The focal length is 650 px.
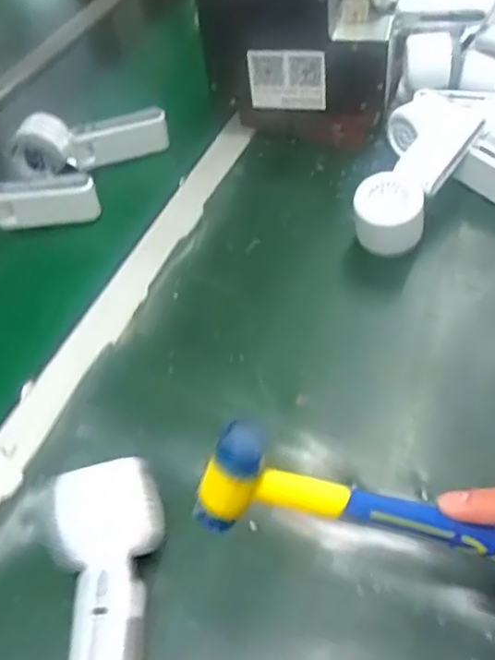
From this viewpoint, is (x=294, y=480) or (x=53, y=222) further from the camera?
(x=53, y=222)

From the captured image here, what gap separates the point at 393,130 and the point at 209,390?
1.085ft

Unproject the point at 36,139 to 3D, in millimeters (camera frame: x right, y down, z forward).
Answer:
(-216, -194, 651)

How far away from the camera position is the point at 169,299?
546mm

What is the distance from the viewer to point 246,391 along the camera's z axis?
0.493 metres

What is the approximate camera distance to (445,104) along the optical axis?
0.618 meters

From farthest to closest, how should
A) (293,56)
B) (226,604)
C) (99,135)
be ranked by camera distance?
1. (99,135)
2. (293,56)
3. (226,604)

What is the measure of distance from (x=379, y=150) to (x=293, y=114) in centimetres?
9.6

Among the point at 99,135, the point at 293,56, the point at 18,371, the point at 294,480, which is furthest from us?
the point at 18,371

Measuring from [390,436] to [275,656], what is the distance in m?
0.164

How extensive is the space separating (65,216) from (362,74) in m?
0.316

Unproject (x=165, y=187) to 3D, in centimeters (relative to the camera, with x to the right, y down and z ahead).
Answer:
(-8.9, -15.5, 70.1)

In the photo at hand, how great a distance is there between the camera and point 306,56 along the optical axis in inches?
23.77

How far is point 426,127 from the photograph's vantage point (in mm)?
610

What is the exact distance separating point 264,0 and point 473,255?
29.5 centimetres

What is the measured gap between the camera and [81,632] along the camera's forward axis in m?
0.341

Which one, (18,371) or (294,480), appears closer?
(294,480)

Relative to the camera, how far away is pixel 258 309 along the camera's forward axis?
547mm

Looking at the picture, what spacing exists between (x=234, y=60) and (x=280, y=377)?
1.076 ft

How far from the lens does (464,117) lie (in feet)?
2.004

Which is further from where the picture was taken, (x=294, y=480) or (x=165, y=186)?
(x=165, y=186)

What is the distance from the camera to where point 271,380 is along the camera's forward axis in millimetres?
500

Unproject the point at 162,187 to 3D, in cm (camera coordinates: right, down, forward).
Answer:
(-9.2, -15.5, 69.9)
